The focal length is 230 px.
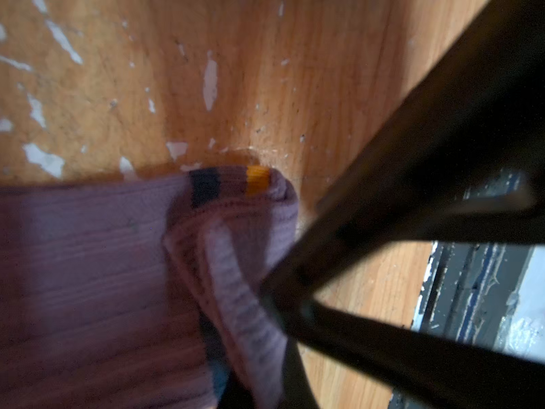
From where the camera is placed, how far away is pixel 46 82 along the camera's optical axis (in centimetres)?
6.0

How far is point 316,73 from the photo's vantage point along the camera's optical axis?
3.47 inches

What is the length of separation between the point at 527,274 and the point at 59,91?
326mm

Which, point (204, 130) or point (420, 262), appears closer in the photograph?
point (204, 130)

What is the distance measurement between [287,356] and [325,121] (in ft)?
0.267

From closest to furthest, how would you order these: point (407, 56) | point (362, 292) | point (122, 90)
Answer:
point (122, 90) < point (407, 56) < point (362, 292)

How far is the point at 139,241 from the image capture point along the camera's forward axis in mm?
77

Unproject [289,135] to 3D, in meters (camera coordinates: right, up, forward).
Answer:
(0.006, 0.026, 0.090)

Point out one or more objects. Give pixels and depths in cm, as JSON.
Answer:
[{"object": "wooden table", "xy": [251, 89], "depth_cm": 8.0}, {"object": "purple sock", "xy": [74, 265], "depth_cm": 7.2}]

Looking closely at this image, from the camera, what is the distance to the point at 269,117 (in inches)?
3.37

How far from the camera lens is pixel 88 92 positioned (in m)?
0.064

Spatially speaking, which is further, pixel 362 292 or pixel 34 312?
pixel 362 292

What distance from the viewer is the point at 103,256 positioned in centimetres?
7.4

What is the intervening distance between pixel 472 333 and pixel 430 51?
0.683 feet

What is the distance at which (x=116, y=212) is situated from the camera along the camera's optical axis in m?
0.073

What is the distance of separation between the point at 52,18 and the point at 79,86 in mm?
16

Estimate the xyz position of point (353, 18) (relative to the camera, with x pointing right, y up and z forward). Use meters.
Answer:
(0.031, 0.067, 0.088)

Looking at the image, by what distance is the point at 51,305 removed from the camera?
72 millimetres
